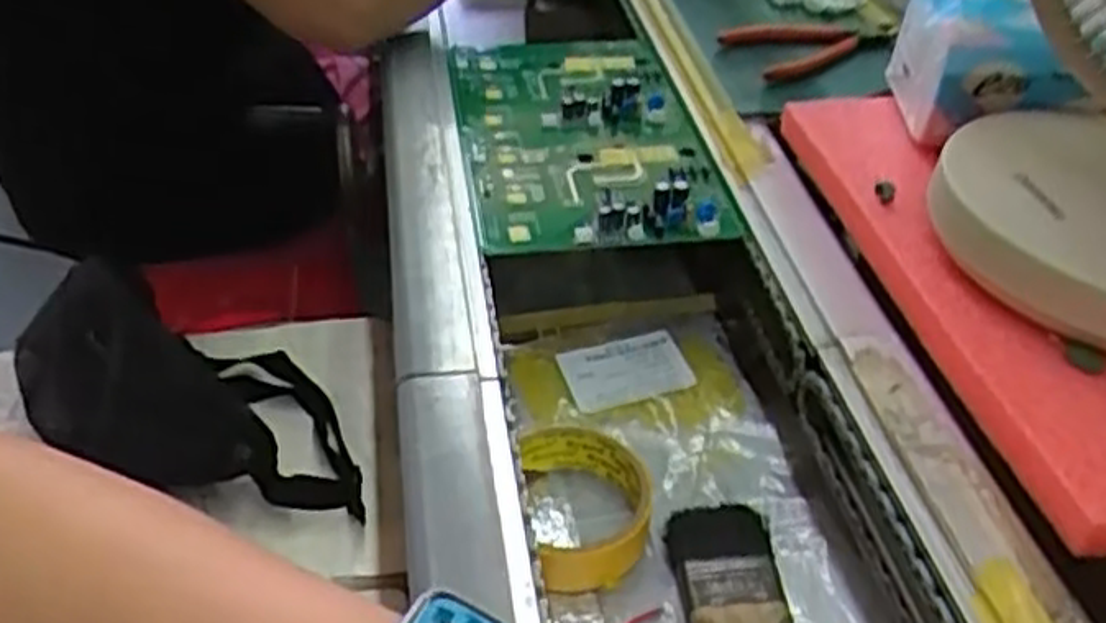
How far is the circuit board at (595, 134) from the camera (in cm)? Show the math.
Edge pixels: (450, 52), (742, 233)
Actual size across the view ≈ 24.1 cm
Apparent size = sqrt((742 - 450)^2 + (233 - 52)^2) = 344 px
Focal length ≈ 1050 px
Distance = focal length * actual size / apparent size = 1050 * 24.1 / 344 = 73.6 cm
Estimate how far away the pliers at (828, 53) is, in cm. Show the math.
Edge pixels: (717, 37), (889, 37)
Actual size across the view ≈ 13.6 cm
Apparent size = 889 - 717 = 172 px
Distance = focal length * actual size / apparent size = 1050 * 13.6 / 172 = 83.0 cm
